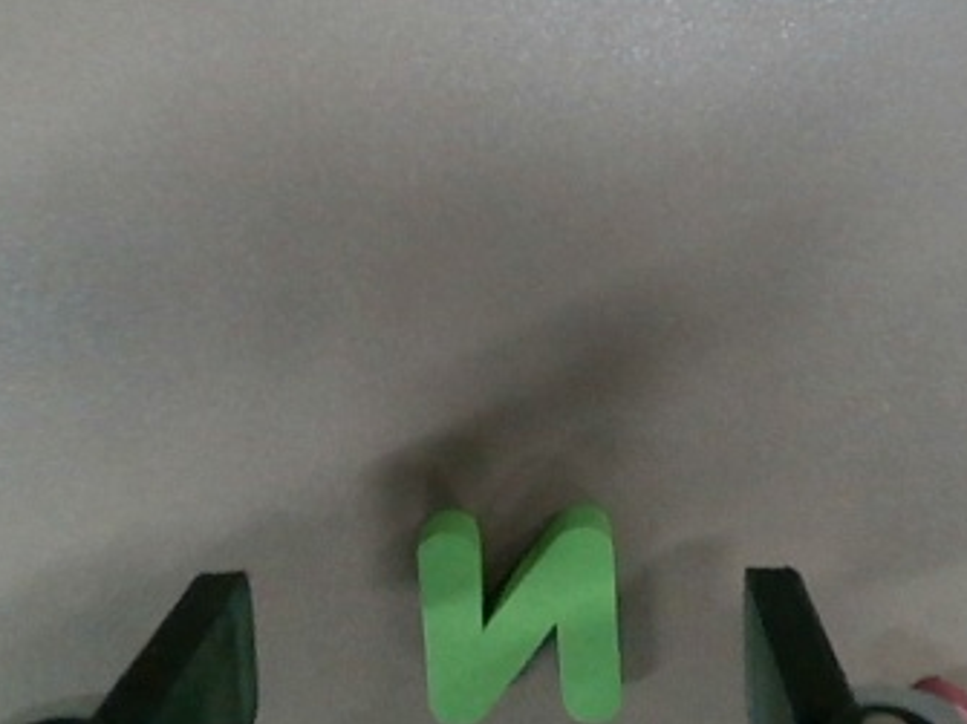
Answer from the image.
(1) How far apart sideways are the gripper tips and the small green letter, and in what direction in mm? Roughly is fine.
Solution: From here, 9 millimeters right.
